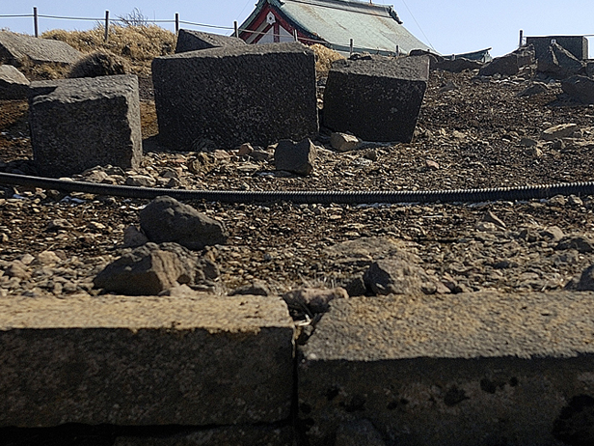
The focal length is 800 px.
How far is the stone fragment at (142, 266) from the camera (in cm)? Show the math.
Opposite edges: (95, 287), (176, 253)
Real size ≈ 30.8 cm
Size in pixels = √((176 - 95)² + (287 - 253)²) = 88 px
Depth = focal length · real size / size in pixels = 800 · 30.8 / 88 = 280.0 cm
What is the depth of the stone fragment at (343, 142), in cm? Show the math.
Opposite edges: (329, 141), (361, 143)
Real size ≈ 24.8 cm
Size in pixels = √((361 - 329)² + (143 - 141)²) = 32 px
Depth = focal length · real size / size in pixels = 800 · 24.8 / 32 = 620.0 cm
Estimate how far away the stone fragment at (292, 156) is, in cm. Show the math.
Opposite edges: (274, 156), (315, 156)
Real size ≈ 28.6 cm
Size in pixels = 315 - 274 = 41 px
Depth = focal length · real size / size in pixels = 800 · 28.6 / 41 = 558.0 cm
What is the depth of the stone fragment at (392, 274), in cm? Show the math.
Opposite edges: (363, 277), (420, 275)
Real size ≈ 20.9 cm
Size in pixels = √((420 - 363)² + (277 - 275)²) = 57 px
Depth = focal length · real size / size in pixels = 800 · 20.9 / 57 = 293.3 cm
